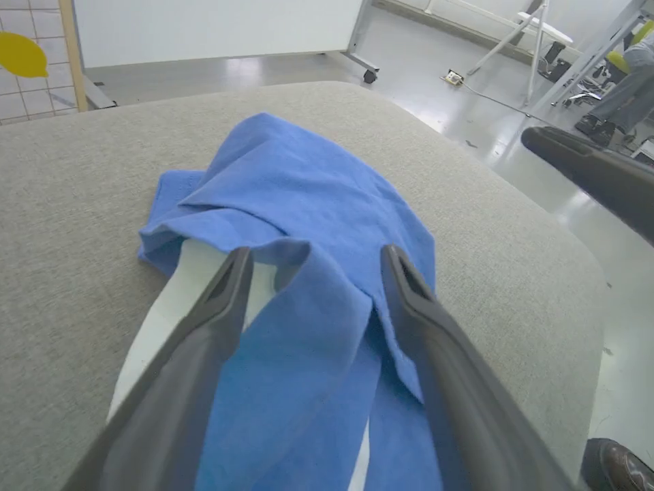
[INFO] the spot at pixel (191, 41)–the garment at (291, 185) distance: 107.9 cm
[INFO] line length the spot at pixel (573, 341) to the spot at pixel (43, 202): 41.6 cm
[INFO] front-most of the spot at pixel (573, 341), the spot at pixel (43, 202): the spot at pixel (43, 202)
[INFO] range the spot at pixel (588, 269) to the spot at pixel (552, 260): 5.6 cm
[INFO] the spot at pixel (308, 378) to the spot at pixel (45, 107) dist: 86.8 cm
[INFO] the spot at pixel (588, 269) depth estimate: 38.2 cm
